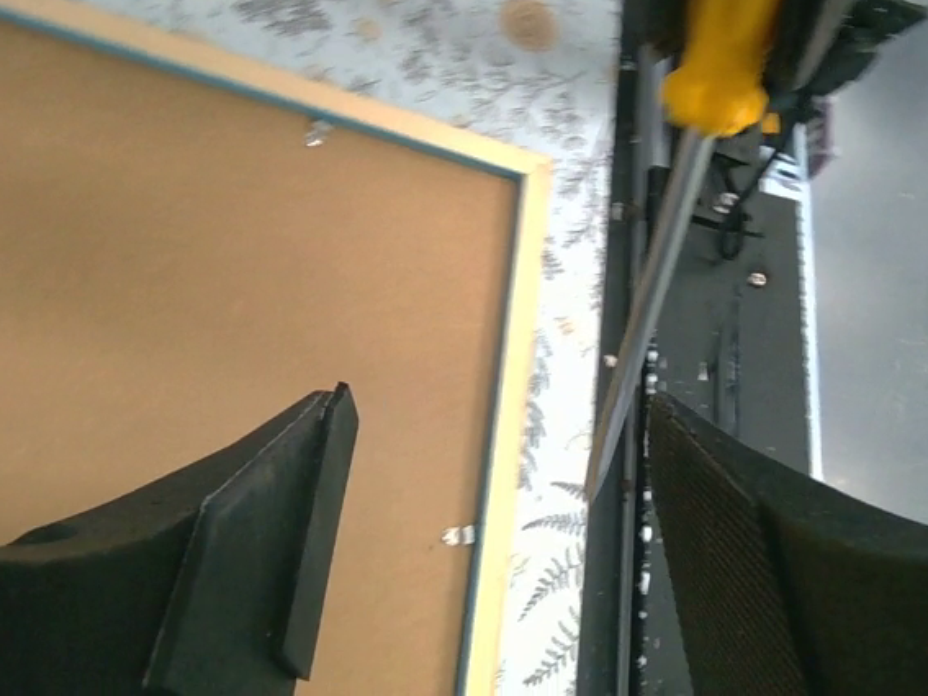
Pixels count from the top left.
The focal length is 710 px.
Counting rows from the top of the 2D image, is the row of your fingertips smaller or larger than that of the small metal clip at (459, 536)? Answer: The row number is smaller for the fingertips.
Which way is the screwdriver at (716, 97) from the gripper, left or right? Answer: I'm going with right.
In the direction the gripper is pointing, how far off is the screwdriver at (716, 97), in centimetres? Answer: About 2.0 centimetres, forward only.
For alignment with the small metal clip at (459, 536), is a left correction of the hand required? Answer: yes
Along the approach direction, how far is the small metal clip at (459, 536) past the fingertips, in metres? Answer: Roughly 0.050 metres ahead of the tips.
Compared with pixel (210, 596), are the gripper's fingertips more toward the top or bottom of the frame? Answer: The gripper's fingertips are nearer the top of the frame than pixel (210, 596).
